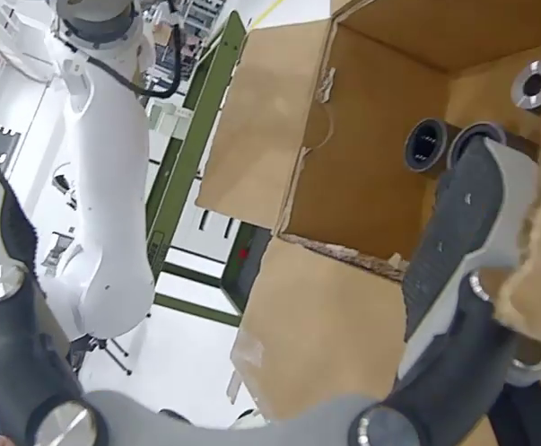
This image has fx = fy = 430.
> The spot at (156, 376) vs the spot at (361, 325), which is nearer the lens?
The spot at (361, 325)
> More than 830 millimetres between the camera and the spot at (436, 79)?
No
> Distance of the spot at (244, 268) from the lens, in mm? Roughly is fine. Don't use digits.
One thousand three hundred forty-five millimetres
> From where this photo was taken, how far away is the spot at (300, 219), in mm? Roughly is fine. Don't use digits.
Four hundred twenty-five millimetres
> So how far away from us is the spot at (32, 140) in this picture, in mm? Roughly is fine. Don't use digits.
Six thousand three hundred twenty-nine millimetres
